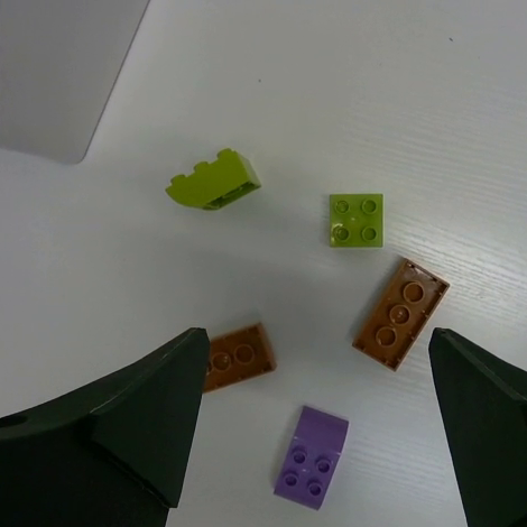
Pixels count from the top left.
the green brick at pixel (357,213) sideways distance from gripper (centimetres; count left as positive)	-2
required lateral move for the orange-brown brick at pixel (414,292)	right
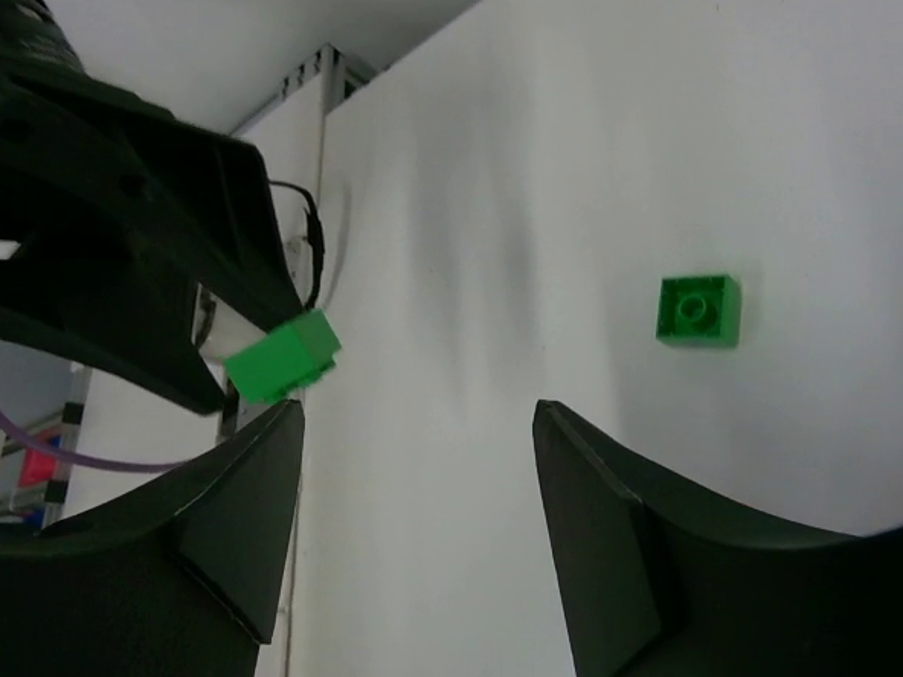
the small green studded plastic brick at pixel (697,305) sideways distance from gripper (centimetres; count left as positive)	-14
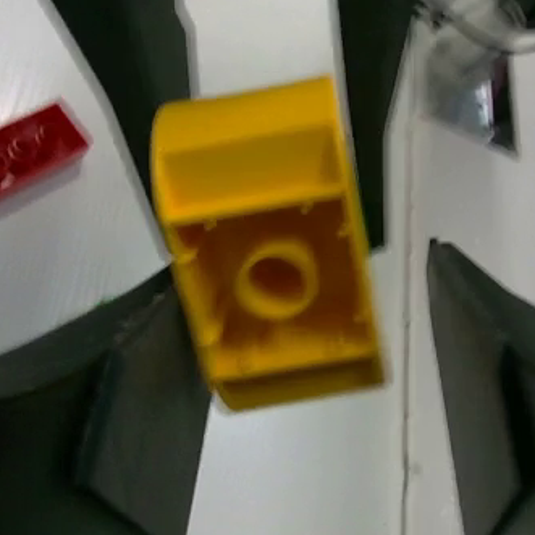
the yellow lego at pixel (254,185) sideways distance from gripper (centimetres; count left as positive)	1
